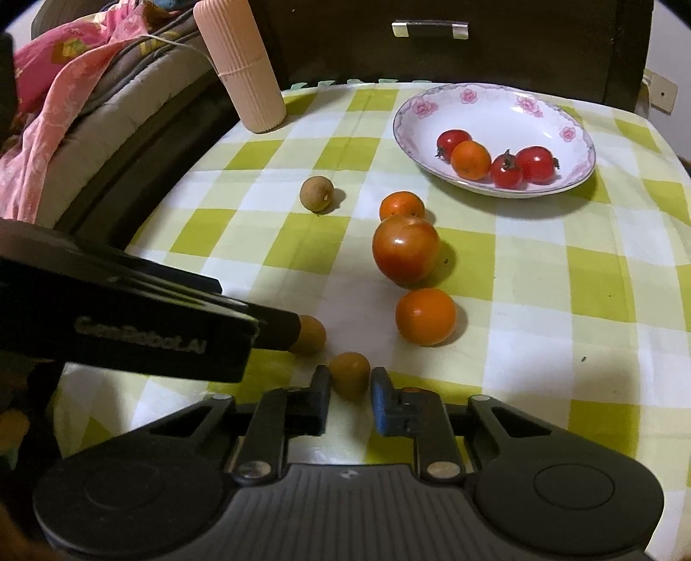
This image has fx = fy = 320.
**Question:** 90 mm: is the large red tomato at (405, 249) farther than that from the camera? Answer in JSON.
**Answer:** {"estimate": true}

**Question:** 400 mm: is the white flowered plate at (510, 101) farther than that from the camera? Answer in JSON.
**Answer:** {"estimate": false}

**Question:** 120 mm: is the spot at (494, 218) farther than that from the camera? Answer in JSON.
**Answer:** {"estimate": true}

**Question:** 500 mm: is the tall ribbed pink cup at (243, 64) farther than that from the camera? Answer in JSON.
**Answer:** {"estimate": false}

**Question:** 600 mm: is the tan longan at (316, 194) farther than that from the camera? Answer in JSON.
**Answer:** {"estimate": false}

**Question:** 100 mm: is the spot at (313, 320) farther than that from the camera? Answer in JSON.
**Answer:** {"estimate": true}

